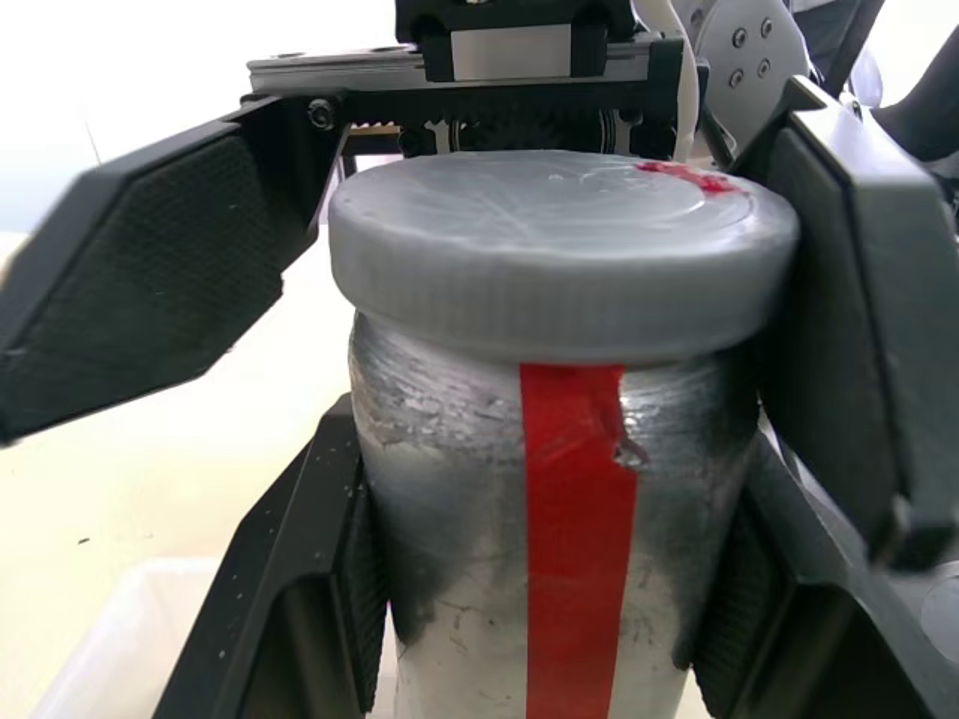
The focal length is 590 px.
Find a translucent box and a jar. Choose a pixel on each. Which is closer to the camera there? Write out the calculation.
Translucent box: at (92, 658), depth ~ 19.6 cm
Jar: at (555, 525), depth ~ 5.7 cm
Depths: 5.7 < 19.6
Closer to the camera: jar
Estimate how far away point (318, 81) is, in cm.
9.9
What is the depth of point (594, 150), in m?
0.102
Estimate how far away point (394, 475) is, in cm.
6.2
